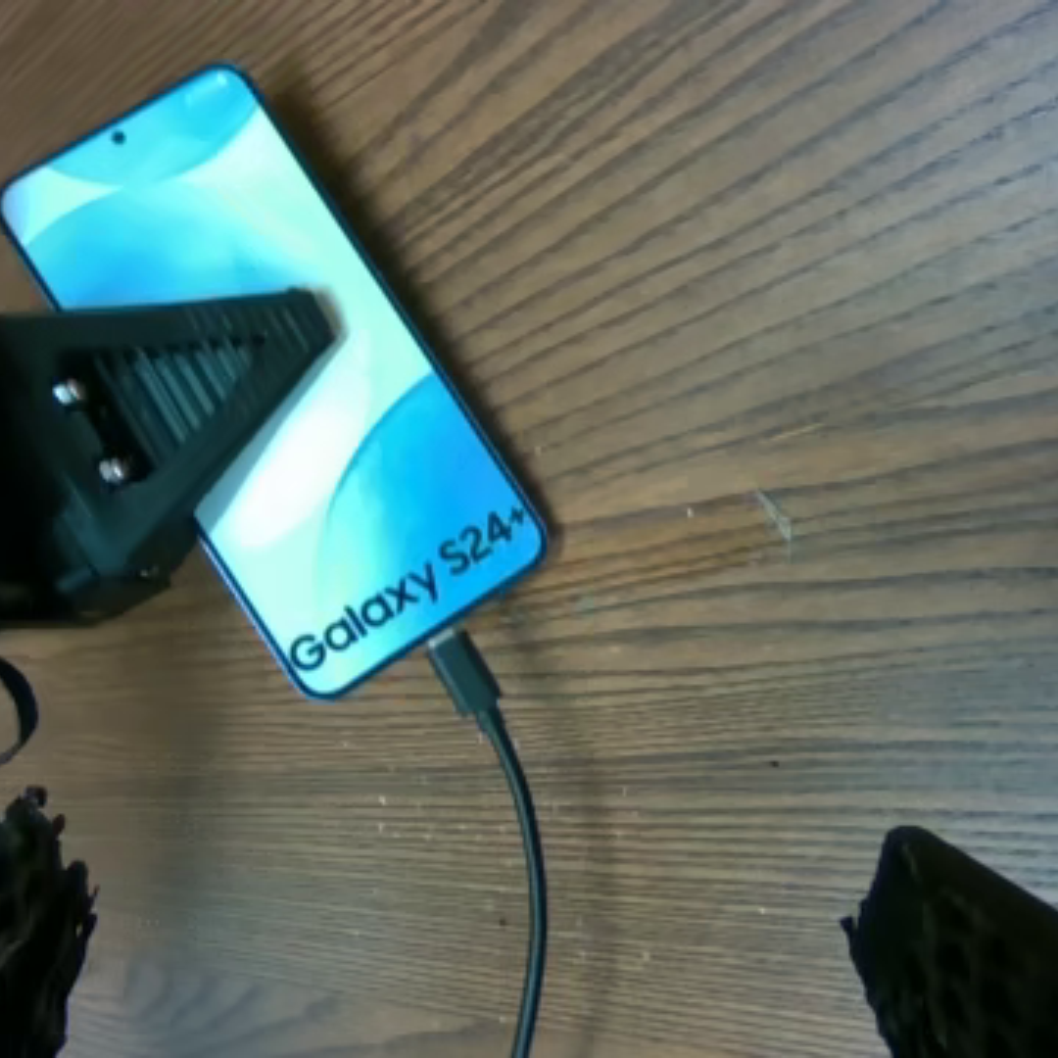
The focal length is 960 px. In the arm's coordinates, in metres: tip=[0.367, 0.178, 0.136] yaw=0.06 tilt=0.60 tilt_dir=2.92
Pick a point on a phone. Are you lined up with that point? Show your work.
Phone: at (371, 527)
Where the gripper would land, going straight down: (852, 538)
Gap right in the picture ≈ -0.111 m
Gap up in the picture ≈ -0.007 m
Picture right, in the arm's axes = (cos(yaw), sin(yaw)) = (cos(0.06), sin(0.06)) = (0.998, 0.060)
Picture up, in the arm's axes = (-sin(yaw), cos(yaw)) = (-0.060, 0.998)
Move = gap right × picture right + gap up × picture up = -0.111 × (0.998, 0.060) + (-0.007) × (-0.060, 0.998) = (-0.110, -0.014) m
New position = tip + move = (0.367, 0.178) + (-0.110, -0.014) = (0.257, 0.164) m
Length of the move = √((-0.110)² + (-0.014)²) = 0.111 m
Lined up (within 0.02 m)? 0.111 ≥ 0.02, so no
